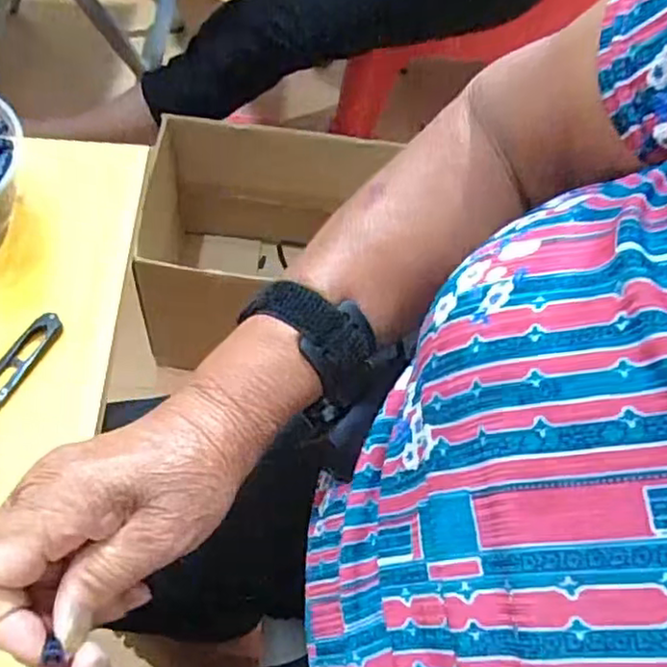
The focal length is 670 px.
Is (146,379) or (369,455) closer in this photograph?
(369,455)

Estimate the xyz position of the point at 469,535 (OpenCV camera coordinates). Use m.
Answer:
(0.047, 0.071, 0.230)

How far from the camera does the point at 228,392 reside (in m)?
0.292

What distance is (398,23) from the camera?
996 millimetres

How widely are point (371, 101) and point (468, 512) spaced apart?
1101 mm

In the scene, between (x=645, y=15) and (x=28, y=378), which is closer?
(x=645, y=15)

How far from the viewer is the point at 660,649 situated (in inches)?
6.98

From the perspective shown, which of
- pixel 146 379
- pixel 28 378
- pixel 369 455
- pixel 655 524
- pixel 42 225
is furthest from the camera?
pixel 146 379

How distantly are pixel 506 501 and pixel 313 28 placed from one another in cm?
95.3

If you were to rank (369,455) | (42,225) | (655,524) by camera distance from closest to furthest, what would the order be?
1. (655,524)
2. (369,455)
3. (42,225)

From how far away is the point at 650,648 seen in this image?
0.179 metres

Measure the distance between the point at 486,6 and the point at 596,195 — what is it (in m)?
0.855

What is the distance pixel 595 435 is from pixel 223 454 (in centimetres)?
14.7

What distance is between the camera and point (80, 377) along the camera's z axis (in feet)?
1.434

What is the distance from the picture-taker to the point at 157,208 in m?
0.980

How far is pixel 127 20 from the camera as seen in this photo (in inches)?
53.76

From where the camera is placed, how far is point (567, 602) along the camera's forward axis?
195 mm

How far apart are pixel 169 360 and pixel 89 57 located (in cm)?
68.0

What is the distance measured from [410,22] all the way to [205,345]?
547 millimetres

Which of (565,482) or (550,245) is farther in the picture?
(550,245)

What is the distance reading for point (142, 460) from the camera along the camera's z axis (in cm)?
25.4

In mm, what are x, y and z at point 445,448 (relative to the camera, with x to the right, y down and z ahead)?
(40, 43, 245)

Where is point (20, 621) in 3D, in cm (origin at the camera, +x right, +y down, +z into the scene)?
(-11.7, 10.8, 23.7)
